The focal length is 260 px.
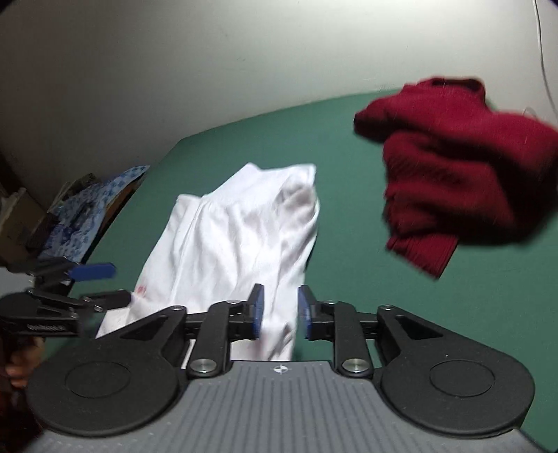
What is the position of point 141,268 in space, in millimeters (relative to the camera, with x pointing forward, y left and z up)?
(355, 218, -62)

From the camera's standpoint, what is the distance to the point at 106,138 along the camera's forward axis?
0.77m

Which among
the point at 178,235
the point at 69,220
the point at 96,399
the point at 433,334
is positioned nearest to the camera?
the point at 96,399

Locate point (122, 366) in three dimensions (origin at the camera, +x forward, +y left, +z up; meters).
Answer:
(0.046, 0.038, -0.033)

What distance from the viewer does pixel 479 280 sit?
0.17 m

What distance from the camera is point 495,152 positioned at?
0.16m

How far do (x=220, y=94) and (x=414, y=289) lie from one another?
0.61 metres

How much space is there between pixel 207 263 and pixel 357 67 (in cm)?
49.2

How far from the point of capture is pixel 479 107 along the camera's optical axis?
0.794 feet

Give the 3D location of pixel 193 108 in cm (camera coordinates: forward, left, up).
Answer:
(63.1, 24.4, 32.8)

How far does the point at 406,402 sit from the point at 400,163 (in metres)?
0.26

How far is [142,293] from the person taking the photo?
275mm

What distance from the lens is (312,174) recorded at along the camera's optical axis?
13.52 inches

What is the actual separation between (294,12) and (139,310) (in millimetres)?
586

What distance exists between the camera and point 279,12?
0.40m

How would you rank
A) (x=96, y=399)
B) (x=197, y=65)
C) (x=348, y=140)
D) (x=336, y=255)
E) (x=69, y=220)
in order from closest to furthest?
(x=96, y=399) < (x=336, y=255) < (x=348, y=140) < (x=197, y=65) < (x=69, y=220)

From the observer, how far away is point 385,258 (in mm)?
229

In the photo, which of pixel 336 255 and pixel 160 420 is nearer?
pixel 160 420

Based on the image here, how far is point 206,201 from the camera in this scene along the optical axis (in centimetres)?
35.6

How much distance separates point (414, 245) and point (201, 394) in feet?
0.73

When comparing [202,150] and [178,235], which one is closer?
[178,235]

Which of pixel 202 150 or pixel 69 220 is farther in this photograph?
pixel 69 220

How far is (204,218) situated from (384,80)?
470mm
